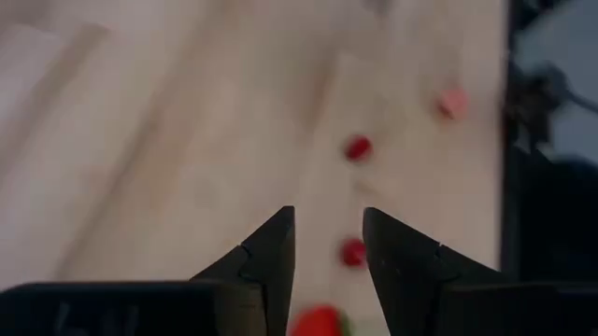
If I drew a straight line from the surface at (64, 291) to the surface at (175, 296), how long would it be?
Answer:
0.013 m
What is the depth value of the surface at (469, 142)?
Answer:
0.318 m
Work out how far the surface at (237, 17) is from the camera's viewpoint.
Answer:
0.305 m
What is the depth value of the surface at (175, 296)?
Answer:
0.034 m
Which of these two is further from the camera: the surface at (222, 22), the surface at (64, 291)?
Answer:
the surface at (222, 22)
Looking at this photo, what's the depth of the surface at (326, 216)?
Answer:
0.257 m
